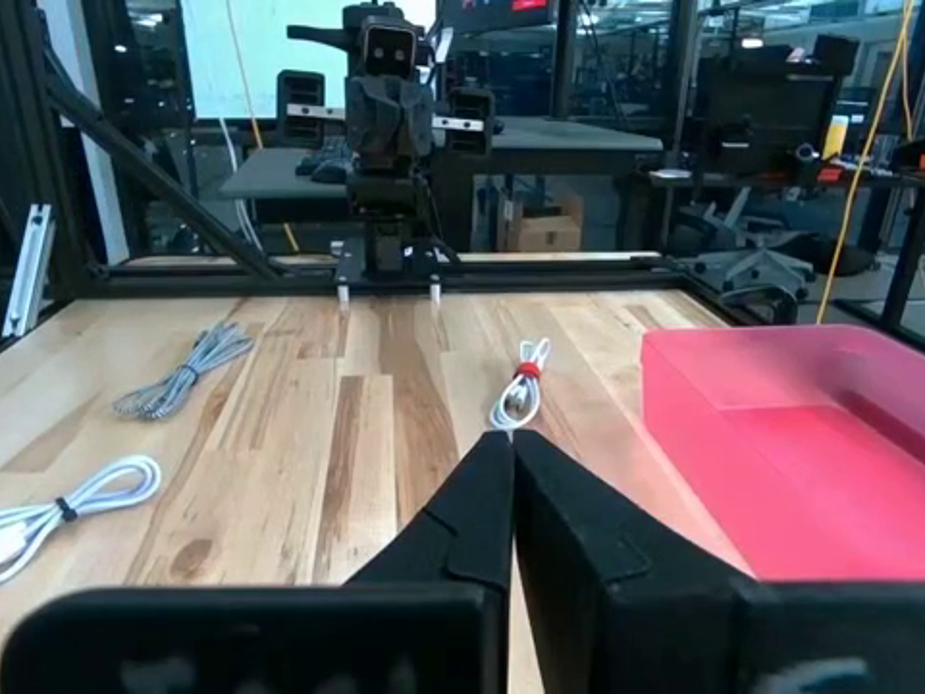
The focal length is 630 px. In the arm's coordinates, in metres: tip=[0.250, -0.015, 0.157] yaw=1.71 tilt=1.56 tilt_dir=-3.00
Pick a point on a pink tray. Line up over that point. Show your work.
Pink tray: at (872, 471)
Going straight down, the gripper lands: below the picture
Error right in the picture ≈ 0.277 m
Error up in the picture ≈ 0.268 m
Picture right, in the arm's axes = (cos(yaw), sin(yaw)) = (cos(1.71), sin(1.71)) = (-0.139, 0.990)
Picture up, in the arm's axes = (-sin(yaw), cos(yaw)) = (-0.990, -0.139)
Move = error right × picture right + error up × picture up = 0.277 × (-0.139, 0.990) + 0.268 × (-0.990, -0.139) = (-0.304, 0.237) m
Goal = tip + move = (0.250, -0.015) + (-0.304, 0.237) = (-0.054, 0.222) m
Length of the move = √((-0.304)² + 0.237²) = 0.385 m
Lined up before the move (within 0.02 m)? 0.385 ≥ 0.02, so no
